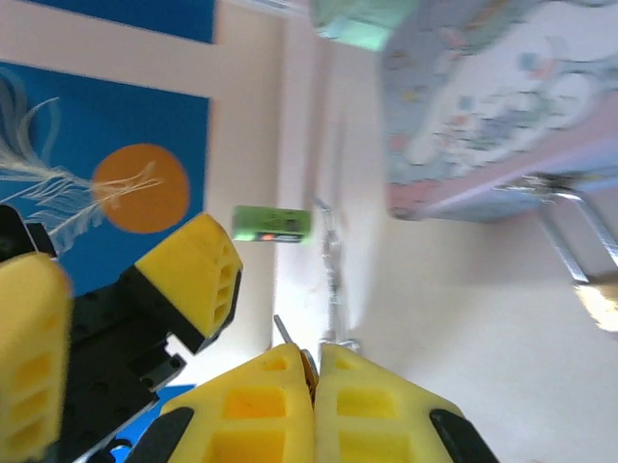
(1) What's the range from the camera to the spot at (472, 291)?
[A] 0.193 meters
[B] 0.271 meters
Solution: [B] 0.271 meters
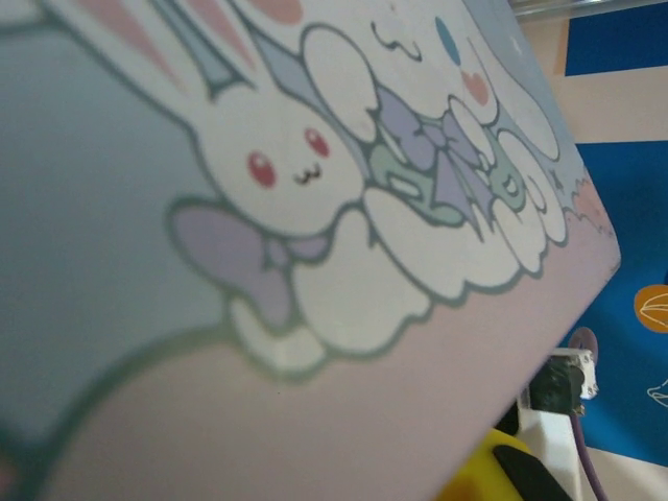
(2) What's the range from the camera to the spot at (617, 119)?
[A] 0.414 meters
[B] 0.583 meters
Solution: [B] 0.583 meters
